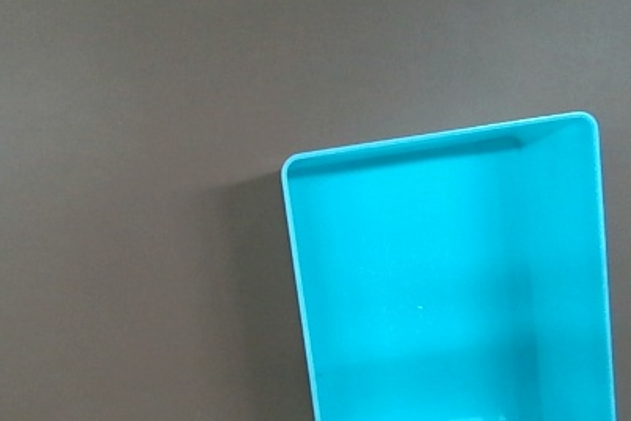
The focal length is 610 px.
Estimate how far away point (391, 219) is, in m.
0.56
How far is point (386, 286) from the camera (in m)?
0.57
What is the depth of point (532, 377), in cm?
57.9
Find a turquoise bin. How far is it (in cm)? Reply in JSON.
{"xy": [451, 247], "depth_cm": 56.3}
